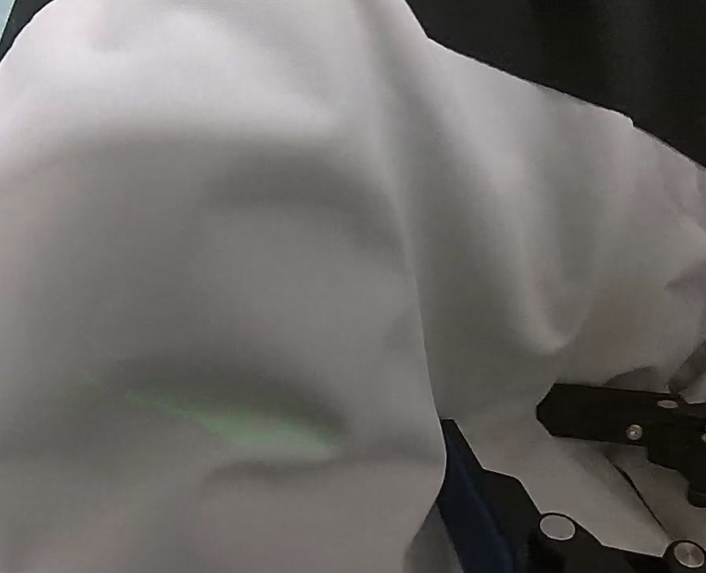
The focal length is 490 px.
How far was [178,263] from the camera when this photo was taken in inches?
2.61

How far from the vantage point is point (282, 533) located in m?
0.071

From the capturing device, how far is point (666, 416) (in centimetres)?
14.7

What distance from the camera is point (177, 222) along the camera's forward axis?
0.066 m

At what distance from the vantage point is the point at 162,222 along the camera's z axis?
0.065 m

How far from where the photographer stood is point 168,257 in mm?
66

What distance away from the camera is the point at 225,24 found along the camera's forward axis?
0.073m
